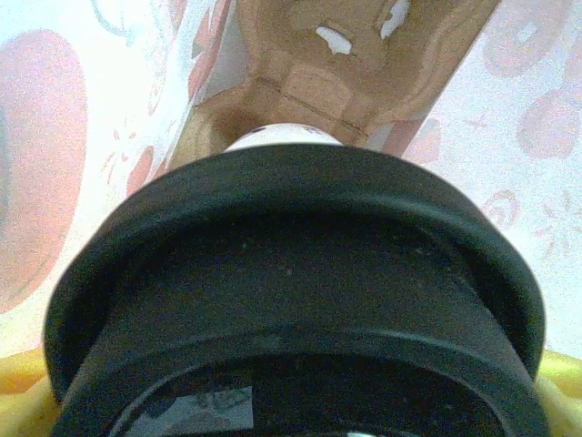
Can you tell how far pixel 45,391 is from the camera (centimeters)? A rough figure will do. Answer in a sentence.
Looking through the camera, pixel 45,391 is about 6cm away.

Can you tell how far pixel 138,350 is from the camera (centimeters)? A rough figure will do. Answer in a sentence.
Looking through the camera, pixel 138,350 is about 5cm away.

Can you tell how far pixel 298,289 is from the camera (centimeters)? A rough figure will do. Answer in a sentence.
Looking through the camera, pixel 298,289 is about 5cm away.

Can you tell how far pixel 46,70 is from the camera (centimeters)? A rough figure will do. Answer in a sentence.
Looking through the camera, pixel 46,70 is about 21cm away.

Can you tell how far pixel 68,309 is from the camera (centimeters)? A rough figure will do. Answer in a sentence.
Looking through the camera, pixel 68,309 is about 6cm away.

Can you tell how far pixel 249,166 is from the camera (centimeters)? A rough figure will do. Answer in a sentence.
Looking through the camera, pixel 249,166 is about 6cm away.

